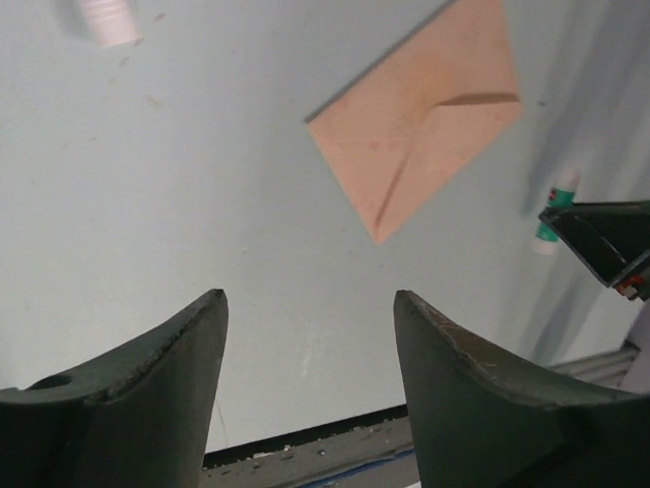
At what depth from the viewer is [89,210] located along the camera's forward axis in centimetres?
21.7

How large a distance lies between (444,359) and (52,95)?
197 mm

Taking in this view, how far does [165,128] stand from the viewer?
21.9 cm

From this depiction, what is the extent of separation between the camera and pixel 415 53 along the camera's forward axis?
0.908 feet

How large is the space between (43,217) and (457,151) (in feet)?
0.896

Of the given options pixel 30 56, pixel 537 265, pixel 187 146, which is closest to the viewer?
pixel 30 56

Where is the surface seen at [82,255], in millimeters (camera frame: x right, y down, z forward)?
(-126, 6, 224)

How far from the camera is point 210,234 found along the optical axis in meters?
0.257

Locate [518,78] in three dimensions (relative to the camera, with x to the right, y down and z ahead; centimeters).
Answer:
(14.8, -12.6, 33.6)

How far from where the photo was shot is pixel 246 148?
0.246 metres

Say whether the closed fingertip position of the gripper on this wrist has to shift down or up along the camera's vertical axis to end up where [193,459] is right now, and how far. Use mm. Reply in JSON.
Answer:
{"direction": "down", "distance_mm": 32}

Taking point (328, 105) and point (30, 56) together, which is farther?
point (328, 105)

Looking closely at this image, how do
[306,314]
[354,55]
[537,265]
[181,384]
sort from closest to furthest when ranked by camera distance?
[181,384], [354,55], [306,314], [537,265]

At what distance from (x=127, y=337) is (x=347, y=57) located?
21.0 centimetres

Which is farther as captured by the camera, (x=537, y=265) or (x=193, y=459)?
(x=537, y=265)

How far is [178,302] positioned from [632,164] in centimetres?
49.4

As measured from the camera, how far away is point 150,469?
0.076 metres

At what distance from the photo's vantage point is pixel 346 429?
0.413 metres

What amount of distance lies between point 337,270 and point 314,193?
0.219 feet

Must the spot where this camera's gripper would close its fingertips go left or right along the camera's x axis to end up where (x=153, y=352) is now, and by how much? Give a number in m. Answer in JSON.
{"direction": "left", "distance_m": 0.031}

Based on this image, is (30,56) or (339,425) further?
(339,425)

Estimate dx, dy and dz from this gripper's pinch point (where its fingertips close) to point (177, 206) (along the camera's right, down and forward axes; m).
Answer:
(-0.076, -0.040, 0.090)

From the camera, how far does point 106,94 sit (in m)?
0.200

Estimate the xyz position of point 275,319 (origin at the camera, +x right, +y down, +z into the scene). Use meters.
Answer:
(-0.035, 0.054, 0.310)

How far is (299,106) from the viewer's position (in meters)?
0.252

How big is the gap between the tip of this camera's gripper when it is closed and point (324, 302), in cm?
18.0

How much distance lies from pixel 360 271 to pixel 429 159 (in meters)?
0.097
